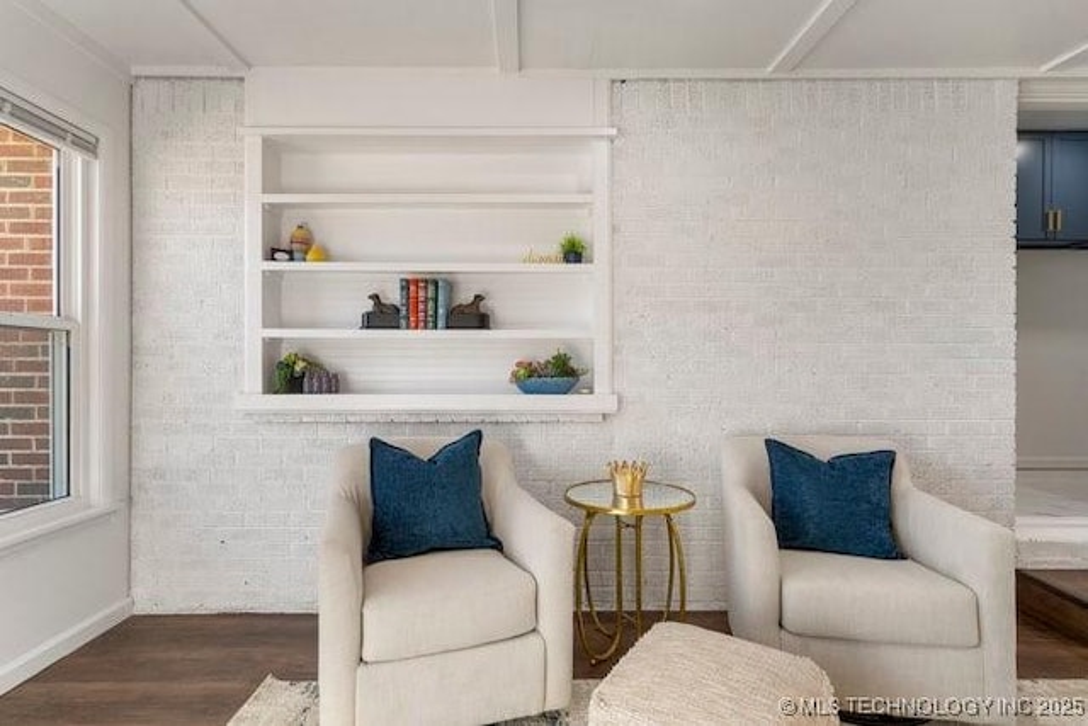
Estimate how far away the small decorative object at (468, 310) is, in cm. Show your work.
Edge pixels: (446, 316), (490, 316)
True size ≈ 20.0 cm
Apparent size = 490 - 446 = 44 px
Focal length ≈ 670 px
Depth = focal length × true size / apparent size = 670 × 20.0 / 44 = 304.5 cm
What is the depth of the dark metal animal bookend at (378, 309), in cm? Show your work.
Edge pixels: (361, 316), (401, 316)
True size ≈ 18.1 cm
Apparent size = 401 - 361 = 40 px
Depth = focal length × true size / apparent size = 670 × 18.1 / 40 = 303.2 cm
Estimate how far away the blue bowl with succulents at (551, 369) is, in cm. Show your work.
Edge pixels: (515, 387), (583, 369)
True size ≈ 31.7 cm
Apparent size = √((583 - 515)² + (387 - 369)²) = 70 px
Depth = focal length × true size / apparent size = 670 × 31.7 / 70 = 303.4 cm
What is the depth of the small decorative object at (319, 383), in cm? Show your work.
Edge pixels: (302, 382), (340, 382)
True size ≈ 17.0 cm
Apparent size = 340 - 302 = 38 px
Depth = focal length × true size / apparent size = 670 × 17.0 / 38 = 299.7 cm
